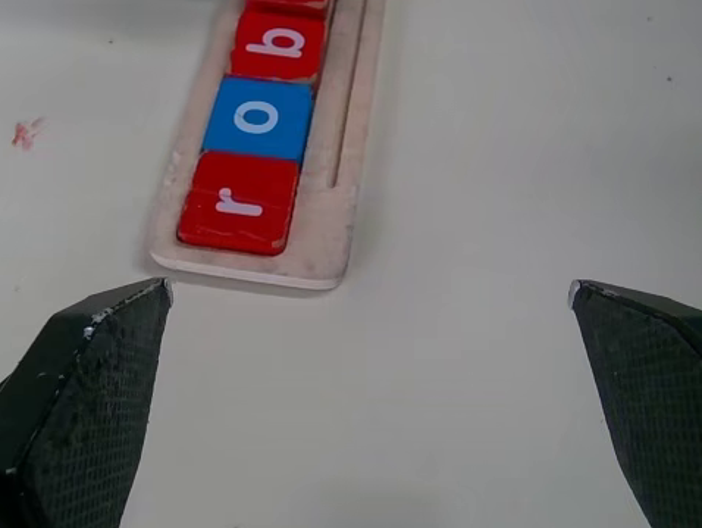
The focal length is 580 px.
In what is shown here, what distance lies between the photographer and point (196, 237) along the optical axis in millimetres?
161

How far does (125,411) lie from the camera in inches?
3.11

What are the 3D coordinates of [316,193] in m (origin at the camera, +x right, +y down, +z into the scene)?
(-0.011, -0.021, 0.175)

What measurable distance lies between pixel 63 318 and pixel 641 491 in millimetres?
84

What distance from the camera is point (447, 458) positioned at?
0.147 m

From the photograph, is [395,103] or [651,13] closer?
[395,103]

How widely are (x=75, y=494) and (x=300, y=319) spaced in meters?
0.099

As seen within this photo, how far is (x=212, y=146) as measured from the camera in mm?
174

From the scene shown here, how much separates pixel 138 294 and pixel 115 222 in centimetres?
9.2

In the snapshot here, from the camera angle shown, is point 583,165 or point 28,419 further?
point 583,165

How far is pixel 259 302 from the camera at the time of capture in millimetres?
162

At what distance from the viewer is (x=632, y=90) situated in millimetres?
211

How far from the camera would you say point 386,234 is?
176 mm

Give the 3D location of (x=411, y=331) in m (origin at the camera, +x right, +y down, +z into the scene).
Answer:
(0.017, 0.019, 0.163)

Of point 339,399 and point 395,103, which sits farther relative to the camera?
point 395,103

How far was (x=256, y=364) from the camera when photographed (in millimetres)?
154

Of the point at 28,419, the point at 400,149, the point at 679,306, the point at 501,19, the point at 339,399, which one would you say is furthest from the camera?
the point at 501,19

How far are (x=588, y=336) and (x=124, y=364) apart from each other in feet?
0.241

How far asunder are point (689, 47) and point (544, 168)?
89 mm

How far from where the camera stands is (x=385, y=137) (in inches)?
7.58

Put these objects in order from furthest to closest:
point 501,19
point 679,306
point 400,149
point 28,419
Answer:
1. point 501,19
2. point 400,149
3. point 679,306
4. point 28,419

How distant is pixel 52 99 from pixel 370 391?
0.140 meters

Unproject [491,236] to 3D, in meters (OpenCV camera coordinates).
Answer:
(0.042, -0.008, 0.179)
